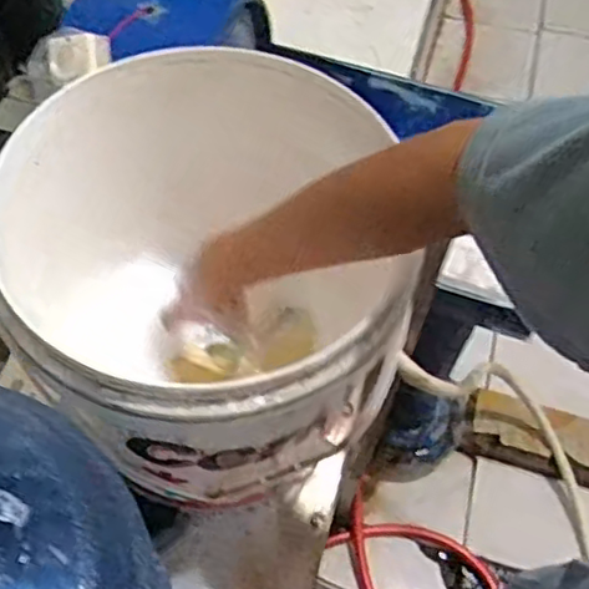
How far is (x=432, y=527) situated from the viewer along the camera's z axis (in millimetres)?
1418

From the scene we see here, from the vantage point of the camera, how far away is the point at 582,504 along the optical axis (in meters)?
1.464

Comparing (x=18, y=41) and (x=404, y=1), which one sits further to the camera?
(x=404, y=1)

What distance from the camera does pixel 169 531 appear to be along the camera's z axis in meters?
0.697

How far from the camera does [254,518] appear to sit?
73.0 cm

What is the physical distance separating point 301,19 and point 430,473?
1.025 metres

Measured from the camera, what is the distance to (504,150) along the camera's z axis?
0.397 m

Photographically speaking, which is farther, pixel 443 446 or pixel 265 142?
pixel 443 446

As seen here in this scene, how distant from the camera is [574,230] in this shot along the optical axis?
365mm

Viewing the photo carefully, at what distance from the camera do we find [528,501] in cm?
164.8

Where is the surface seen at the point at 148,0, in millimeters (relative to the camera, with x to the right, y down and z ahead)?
(-166, -333, 838)

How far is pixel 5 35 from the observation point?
0.885 metres

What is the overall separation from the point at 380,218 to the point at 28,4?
2.014ft

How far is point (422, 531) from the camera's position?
140.7 cm

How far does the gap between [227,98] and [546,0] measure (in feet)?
6.644

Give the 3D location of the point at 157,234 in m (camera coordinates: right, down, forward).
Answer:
(-0.139, -0.061, 0.758)

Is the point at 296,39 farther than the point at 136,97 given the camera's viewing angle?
Yes

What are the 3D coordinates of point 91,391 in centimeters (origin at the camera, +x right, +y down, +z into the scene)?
(-12.8, 6.1, 47.2)

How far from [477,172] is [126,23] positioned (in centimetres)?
56.9

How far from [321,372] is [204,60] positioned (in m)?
0.284

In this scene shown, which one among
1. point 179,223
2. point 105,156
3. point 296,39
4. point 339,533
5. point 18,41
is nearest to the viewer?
point 105,156

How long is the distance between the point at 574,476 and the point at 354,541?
417 millimetres

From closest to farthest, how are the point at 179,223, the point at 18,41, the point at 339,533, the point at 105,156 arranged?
the point at 105,156
the point at 179,223
the point at 18,41
the point at 339,533
